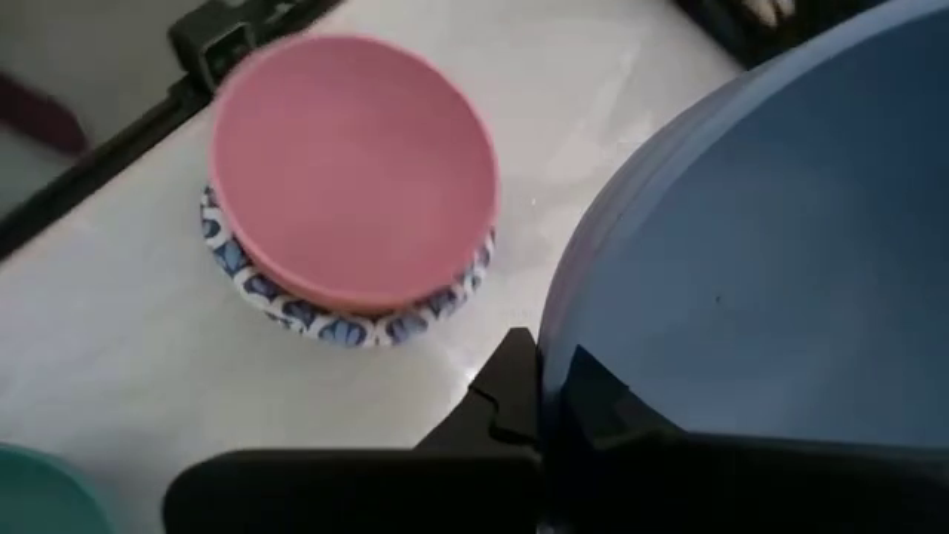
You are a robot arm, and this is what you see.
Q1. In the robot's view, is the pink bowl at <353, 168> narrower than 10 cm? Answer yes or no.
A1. No.

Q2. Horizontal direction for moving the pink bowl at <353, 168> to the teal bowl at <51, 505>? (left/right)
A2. Left.

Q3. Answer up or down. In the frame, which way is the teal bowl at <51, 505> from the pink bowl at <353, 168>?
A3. Down.

